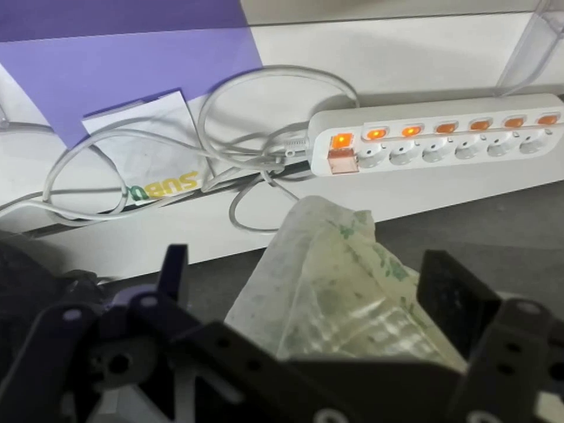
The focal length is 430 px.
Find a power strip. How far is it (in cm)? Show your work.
Pixel: (436, 134)
Endpoints: (436, 101), (441, 166)
Apparent size = √((441 − 436)² + (166 − 101)²) = 65 px
Physical size ≈ 8.5 cm
Distance from the camera = focal length × physical size / apparent size = 430 × 8.5 / 65 = 56.2 cm
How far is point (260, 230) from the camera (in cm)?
69.6
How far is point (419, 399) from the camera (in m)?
0.085
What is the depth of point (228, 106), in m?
0.515
